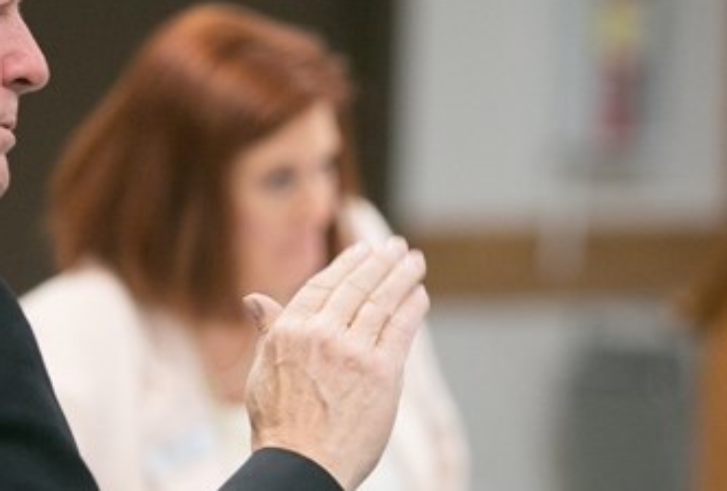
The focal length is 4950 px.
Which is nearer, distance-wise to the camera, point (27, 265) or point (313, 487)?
point (313, 487)

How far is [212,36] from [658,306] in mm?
7040

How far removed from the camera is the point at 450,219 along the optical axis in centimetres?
1304

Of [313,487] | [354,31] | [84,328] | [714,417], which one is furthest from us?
[354,31]

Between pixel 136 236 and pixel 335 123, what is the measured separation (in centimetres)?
44

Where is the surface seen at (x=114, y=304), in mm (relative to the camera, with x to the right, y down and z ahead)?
(-325, 77, 6478)

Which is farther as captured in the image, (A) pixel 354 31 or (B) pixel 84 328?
(A) pixel 354 31

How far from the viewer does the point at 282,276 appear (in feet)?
22.1

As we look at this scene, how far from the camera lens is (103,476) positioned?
246 inches

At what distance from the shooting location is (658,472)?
13.3 m

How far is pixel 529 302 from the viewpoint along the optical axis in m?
13.3

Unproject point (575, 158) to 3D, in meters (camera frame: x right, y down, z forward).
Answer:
(0.57, -0.24, 13.36)

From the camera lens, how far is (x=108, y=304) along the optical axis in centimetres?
647

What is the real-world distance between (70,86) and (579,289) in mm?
2206

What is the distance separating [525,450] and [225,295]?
6751mm

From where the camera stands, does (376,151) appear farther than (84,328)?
Yes

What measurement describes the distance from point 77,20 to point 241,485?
8.49m

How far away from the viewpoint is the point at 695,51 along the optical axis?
544 inches

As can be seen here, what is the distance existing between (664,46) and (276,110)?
7036mm

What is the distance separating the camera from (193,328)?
6611 millimetres

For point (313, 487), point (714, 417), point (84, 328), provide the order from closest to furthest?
1. point (313, 487)
2. point (84, 328)
3. point (714, 417)

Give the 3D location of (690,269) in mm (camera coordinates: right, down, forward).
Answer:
(912, 67, 13762)

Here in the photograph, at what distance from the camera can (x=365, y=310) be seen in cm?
349
